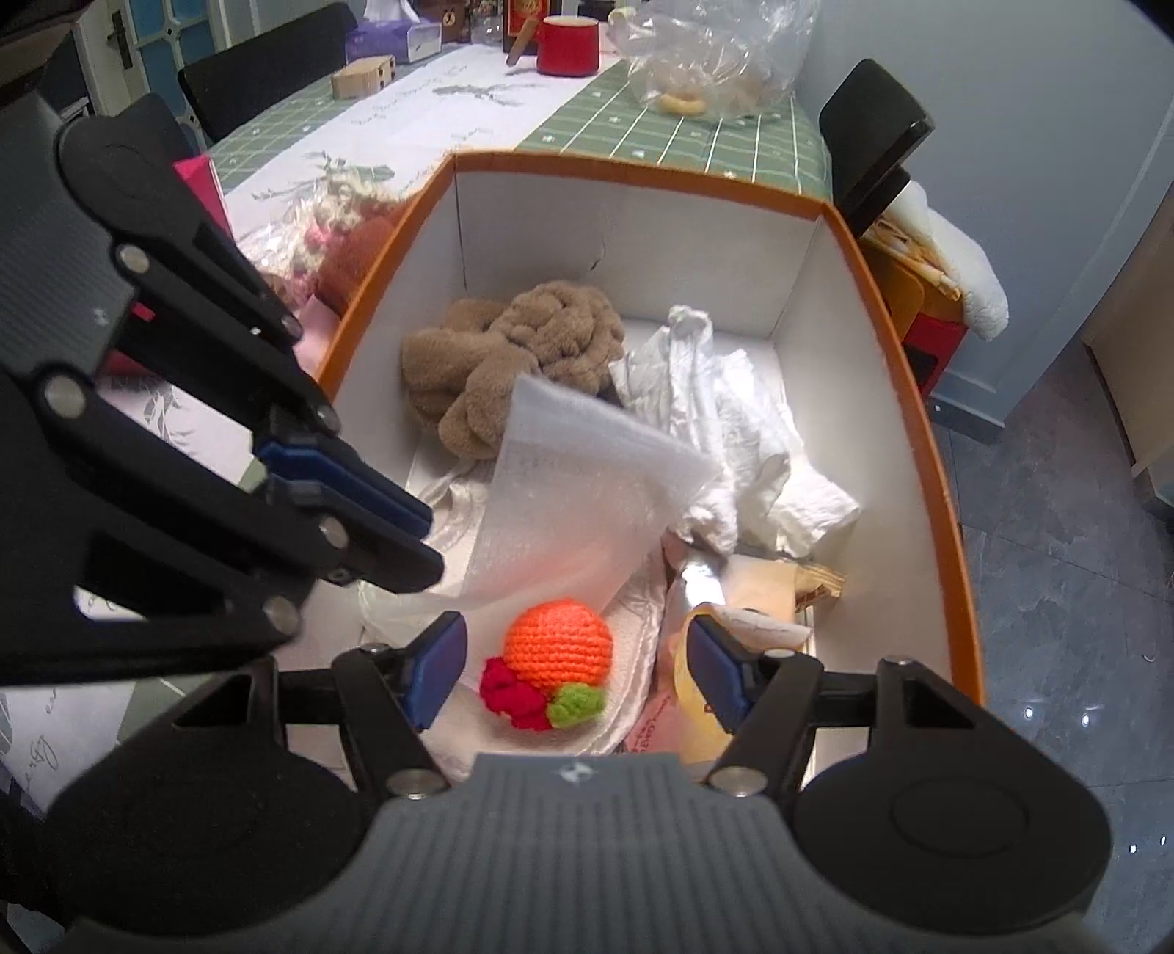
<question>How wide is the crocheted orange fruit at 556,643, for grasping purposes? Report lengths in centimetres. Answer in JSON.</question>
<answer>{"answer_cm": 4.1}</answer>
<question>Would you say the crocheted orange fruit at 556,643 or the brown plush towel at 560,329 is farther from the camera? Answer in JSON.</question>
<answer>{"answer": "brown plush towel"}</answer>
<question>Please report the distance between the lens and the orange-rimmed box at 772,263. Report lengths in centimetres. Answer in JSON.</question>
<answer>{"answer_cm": 29.7}</answer>
